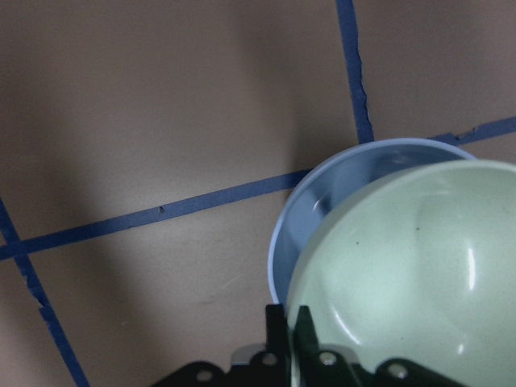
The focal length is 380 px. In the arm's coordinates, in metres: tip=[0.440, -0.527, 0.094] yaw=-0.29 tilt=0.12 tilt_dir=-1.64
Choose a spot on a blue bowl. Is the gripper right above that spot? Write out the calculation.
Blue bowl: at (300, 218)
Where the gripper would land: (273, 245)
Error right in the image ≈ 0.018 m
Error up in the image ≈ 0.021 m
Image right, in the arm's axes = (cos(yaw), sin(yaw)) = (cos(-0.29), sin(-0.29)) = (0.958, -0.286)
Image up, in the arm's axes = (-sin(yaw), cos(yaw)) = (0.286, 0.958)
Move = error right * image right + error up * image up = 0.018 * (0.958, -0.286) + 0.021 * (0.286, 0.958) = (0.023, 0.015) m
Goal = tip + move = (0.440, -0.527) + (0.023, 0.015) = (0.463, -0.512) m
Distance to move = sqrt(0.023^2 + 0.015^2) = 0.027 m
Lined up (within 0.02 m)? 0.027 >= 0.02, so no
